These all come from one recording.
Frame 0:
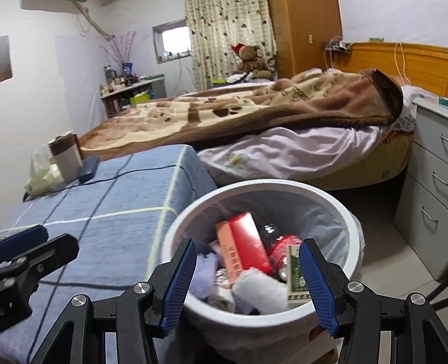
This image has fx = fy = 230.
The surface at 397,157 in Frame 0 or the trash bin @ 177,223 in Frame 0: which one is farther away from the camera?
the surface at 397,157 in Frame 0

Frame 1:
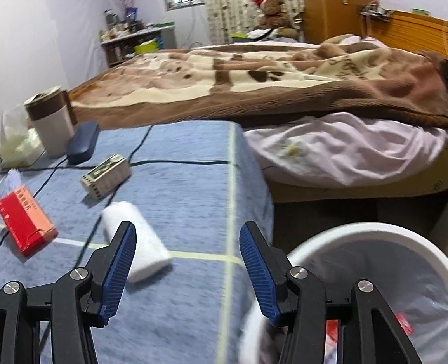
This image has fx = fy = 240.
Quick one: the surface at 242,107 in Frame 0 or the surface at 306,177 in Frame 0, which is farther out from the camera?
the surface at 242,107 in Frame 0

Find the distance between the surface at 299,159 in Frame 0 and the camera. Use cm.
63.5cm

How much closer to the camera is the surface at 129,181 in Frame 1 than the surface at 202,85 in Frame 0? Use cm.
226.9cm

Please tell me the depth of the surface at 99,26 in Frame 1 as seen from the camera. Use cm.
186.7cm

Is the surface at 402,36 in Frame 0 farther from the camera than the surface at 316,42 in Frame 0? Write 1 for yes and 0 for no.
0

